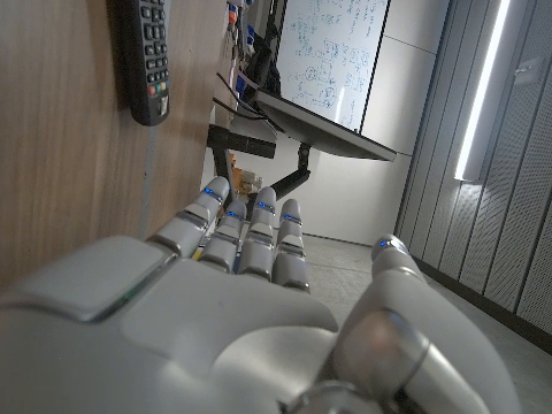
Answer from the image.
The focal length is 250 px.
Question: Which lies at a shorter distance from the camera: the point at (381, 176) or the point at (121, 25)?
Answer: point at (121, 25)

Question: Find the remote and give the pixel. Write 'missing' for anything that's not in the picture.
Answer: (143, 58)

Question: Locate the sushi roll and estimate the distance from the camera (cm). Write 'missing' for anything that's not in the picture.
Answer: missing

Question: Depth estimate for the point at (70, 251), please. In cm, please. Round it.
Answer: 19

